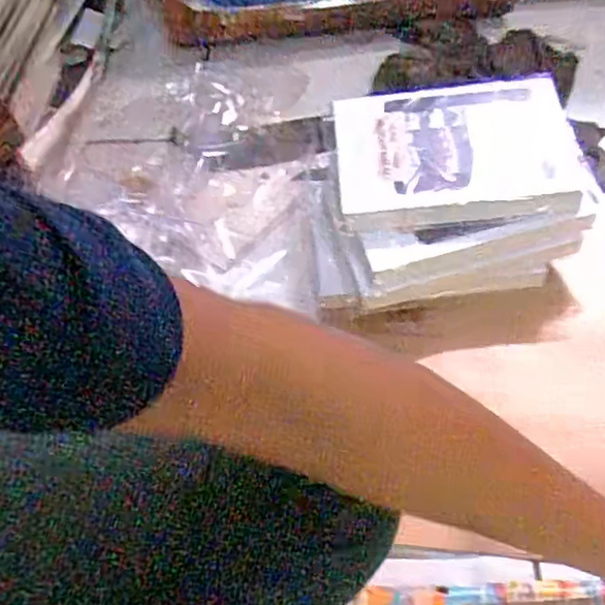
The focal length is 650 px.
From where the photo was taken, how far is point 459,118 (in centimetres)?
55.0

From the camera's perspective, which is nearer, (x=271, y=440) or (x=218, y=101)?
(x=271, y=440)

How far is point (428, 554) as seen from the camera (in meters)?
0.43

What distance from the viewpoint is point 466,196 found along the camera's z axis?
51.3 cm

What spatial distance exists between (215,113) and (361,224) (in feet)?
0.68

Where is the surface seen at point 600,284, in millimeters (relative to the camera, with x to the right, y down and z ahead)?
(264, -16, 537)

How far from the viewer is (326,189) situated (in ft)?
2.05

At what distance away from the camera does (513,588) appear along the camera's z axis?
15.25 inches

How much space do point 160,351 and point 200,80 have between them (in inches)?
16.91

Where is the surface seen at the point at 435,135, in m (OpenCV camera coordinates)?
(0.116, -0.142, 0.551)

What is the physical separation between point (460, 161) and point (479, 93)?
0.08m

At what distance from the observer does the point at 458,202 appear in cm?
51.4

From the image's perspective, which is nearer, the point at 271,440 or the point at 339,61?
the point at 271,440

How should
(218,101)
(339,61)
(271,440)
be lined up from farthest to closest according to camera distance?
(339,61) → (218,101) → (271,440)

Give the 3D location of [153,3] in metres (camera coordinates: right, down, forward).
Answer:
(-0.161, -0.338, 0.797)

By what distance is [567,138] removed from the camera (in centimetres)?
52.9

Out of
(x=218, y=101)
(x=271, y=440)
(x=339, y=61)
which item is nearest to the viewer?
(x=271, y=440)

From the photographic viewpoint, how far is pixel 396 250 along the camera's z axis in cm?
52.0

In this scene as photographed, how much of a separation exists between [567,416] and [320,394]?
28.6 centimetres

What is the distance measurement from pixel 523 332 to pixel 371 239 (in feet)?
0.50

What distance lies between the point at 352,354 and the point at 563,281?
1.128 feet

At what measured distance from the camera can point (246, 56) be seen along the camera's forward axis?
779 millimetres

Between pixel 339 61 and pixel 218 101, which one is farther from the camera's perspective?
pixel 339 61
